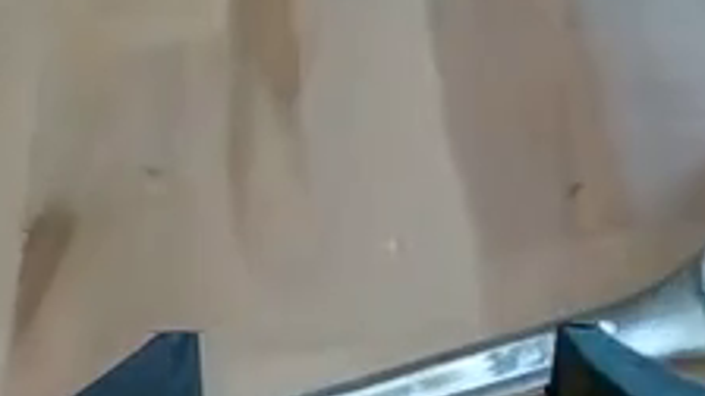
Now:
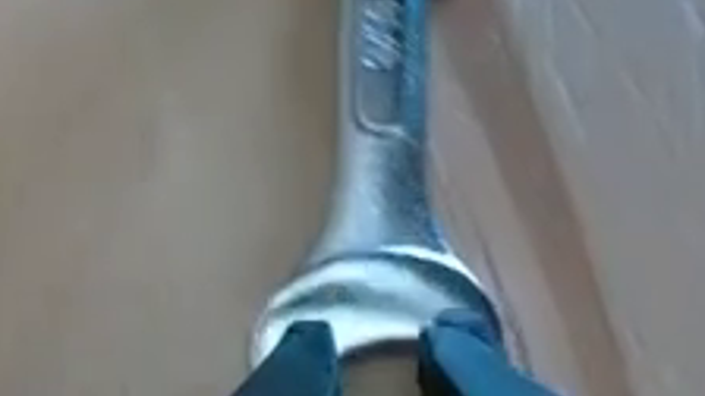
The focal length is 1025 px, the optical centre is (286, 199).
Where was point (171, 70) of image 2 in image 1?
out of view
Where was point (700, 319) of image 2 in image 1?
out of view
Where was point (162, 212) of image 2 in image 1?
out of view
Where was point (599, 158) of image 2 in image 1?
out of view
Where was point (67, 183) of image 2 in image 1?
out of view
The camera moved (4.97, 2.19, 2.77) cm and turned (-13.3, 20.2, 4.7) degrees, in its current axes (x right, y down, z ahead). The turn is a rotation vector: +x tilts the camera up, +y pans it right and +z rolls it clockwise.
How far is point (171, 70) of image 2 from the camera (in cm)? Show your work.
In image 1: out of view, so can't triangulate
Depth ~ 13.1 cm
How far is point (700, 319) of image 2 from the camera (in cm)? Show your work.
In image 1: out of view, so can't triangulate
Depth ~ 12.0 cm
